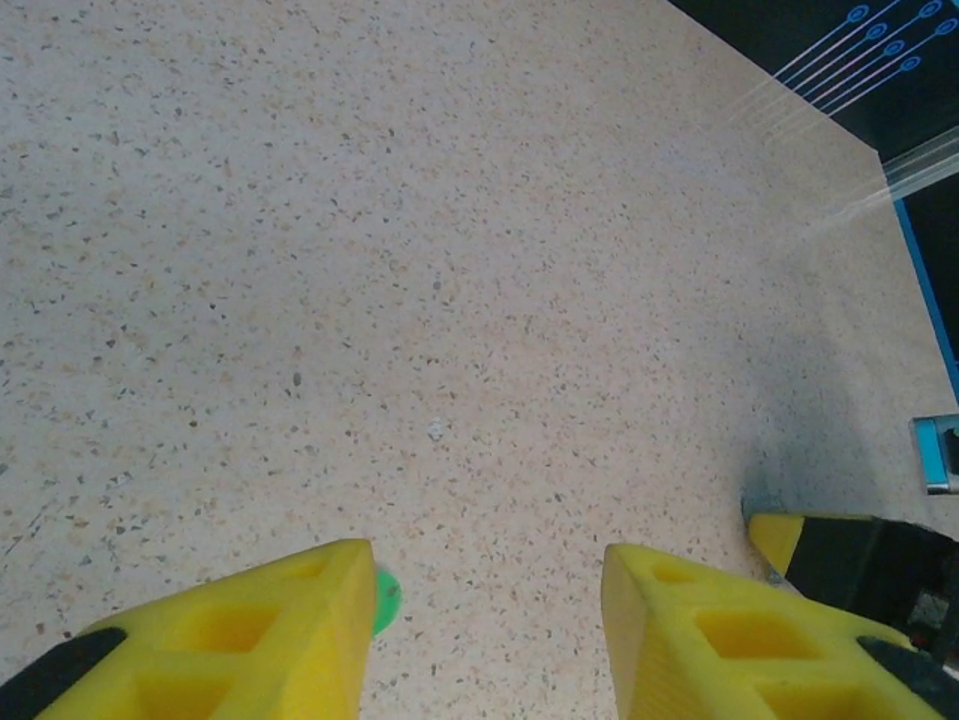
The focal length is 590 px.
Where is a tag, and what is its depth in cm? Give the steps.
Pixel: (387, 597)
Edge pixels: (385, 627), (390, 572)
Size in the image = sqrt((390 - 385)^2 + (627 - 572)^2) = 55 px
Physical size ≈ 2.0 cm
Distance from the camera = focal length * physical size / size in the image = 590 * 2.0 / 55 = 21.5 cm
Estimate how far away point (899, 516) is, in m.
0.472
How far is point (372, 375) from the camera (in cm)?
24.9
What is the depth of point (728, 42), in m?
0.571
